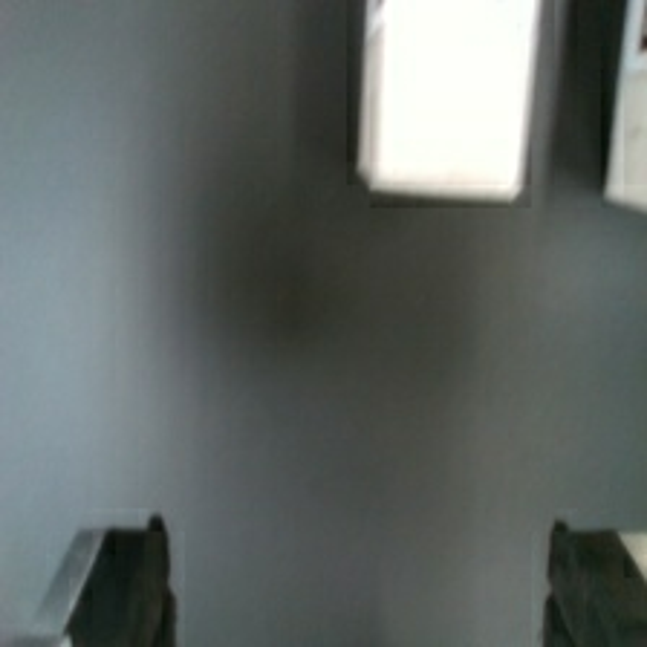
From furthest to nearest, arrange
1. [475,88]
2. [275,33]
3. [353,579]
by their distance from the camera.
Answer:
[353,579], [275,33], [475,88]

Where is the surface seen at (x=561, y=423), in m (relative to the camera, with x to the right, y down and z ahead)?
(0.073, 0.018, 0.142)

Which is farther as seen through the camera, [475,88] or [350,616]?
[350,616]

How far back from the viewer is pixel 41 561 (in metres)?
0.138

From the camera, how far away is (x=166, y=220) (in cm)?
12.9

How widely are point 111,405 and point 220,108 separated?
59mm

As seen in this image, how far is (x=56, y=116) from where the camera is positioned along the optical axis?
0.407 feet

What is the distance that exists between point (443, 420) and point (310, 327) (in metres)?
0.044

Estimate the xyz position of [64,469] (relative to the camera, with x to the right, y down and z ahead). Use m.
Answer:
(-0.078, 0.025, 0.135)

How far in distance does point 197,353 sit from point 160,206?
0.085 ft

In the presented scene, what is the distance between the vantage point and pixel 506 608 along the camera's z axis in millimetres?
149

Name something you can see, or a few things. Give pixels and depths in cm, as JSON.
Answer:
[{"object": "blurred white block", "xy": [454, 102], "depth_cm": 10.4}]

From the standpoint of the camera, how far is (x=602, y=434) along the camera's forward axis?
0.470ft

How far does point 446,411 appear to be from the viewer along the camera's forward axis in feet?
0.460

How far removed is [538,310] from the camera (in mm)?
138

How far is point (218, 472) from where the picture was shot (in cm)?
13.9

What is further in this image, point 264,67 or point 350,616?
point 350,616
